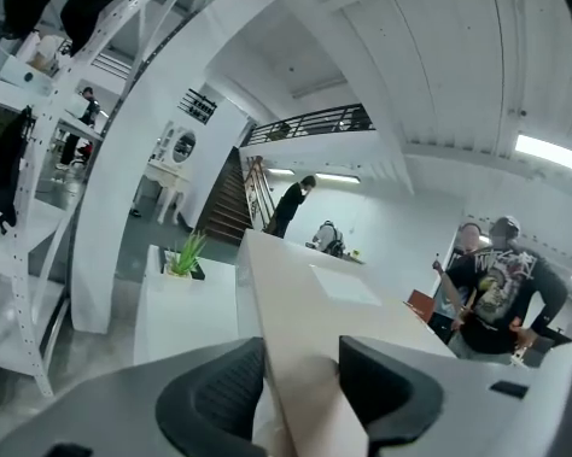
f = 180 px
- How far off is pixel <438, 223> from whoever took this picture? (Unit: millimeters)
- 2814 millimeters
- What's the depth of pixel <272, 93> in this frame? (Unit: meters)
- 5.47 meters
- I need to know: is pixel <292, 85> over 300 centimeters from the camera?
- yes
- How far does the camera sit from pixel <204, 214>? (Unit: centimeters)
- 289 centimeters
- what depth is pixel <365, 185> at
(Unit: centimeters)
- 404 centimeters
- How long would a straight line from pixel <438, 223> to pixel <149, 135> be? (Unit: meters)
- 4.12 meters
